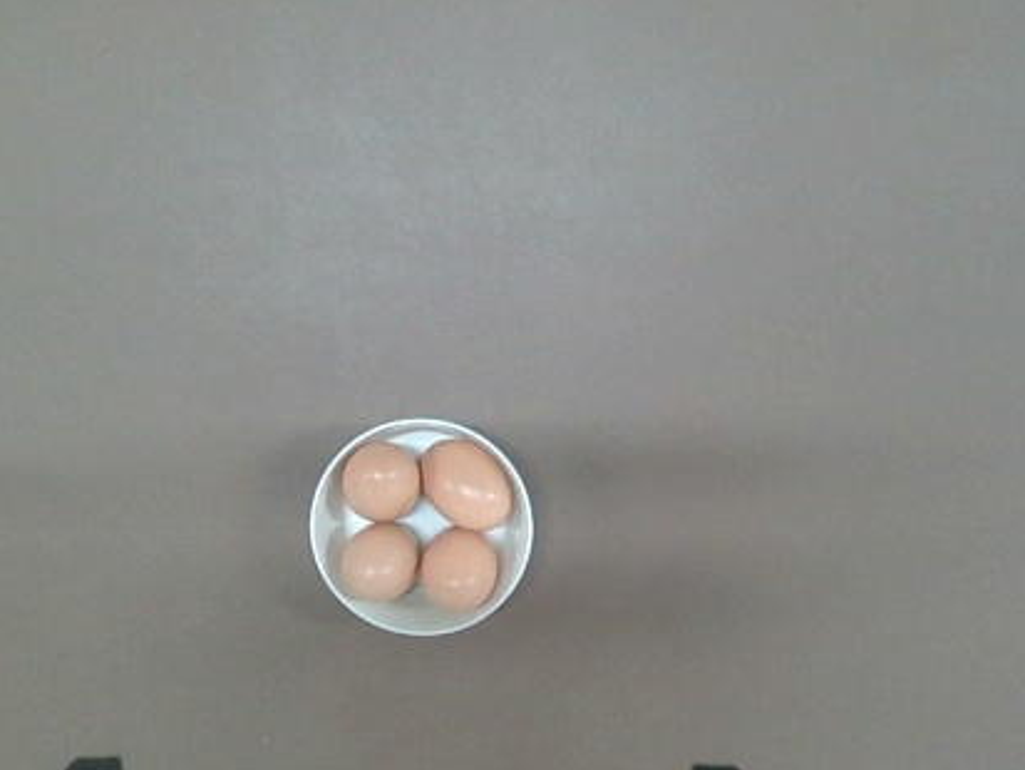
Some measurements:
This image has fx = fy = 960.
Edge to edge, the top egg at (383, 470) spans 3.9 centimeters.
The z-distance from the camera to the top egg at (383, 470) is 50.8 centimeters.
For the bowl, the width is 12.1 centimeters.
